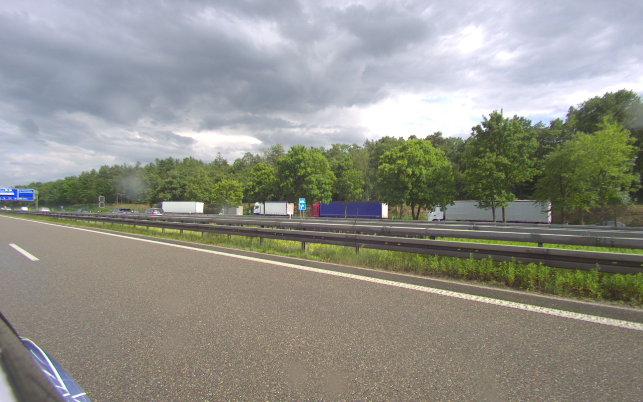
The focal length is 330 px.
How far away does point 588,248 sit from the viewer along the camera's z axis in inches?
247

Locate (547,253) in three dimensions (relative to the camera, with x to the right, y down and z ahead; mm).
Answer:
(3869, 874, 5604)

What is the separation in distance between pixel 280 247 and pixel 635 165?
118 ft

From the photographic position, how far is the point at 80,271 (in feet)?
25.0

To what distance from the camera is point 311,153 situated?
50.1 m

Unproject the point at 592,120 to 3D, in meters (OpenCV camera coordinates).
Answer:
(49.37, -13.76, 59.68)

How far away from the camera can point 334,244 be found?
8745mm

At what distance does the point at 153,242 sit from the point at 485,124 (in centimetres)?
3255

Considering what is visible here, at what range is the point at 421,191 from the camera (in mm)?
37361

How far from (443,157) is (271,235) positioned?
34352 mm

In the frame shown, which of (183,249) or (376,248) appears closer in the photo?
(376,248)

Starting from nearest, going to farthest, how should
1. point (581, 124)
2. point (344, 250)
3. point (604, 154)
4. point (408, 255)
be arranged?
point (408, 255) → point (344, 250) → point (604, 154) → point (581, 124)

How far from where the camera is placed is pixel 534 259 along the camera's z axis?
223 inches

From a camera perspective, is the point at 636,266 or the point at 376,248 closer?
the point at 636,266

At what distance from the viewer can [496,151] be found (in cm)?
3430

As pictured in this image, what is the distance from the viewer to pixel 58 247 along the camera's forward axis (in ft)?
40.9

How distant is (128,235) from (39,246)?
4.64 metres

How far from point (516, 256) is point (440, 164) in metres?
36.3

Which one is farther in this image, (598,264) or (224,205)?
(224,205)

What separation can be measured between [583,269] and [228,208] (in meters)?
65.8

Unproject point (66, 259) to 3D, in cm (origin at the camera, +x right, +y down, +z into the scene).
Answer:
(-708, 164, 946)

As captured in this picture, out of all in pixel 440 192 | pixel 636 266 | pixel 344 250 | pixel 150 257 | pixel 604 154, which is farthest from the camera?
pixel 440 192

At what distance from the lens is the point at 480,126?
115 ft
